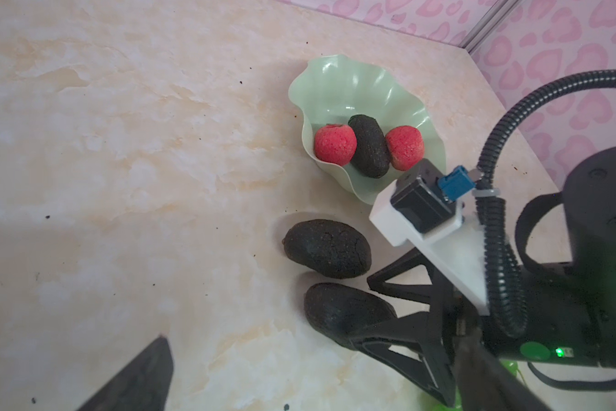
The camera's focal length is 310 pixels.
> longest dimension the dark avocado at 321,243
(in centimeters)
8.7 centimeters
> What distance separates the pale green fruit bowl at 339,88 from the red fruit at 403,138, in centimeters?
11.5 centimeters
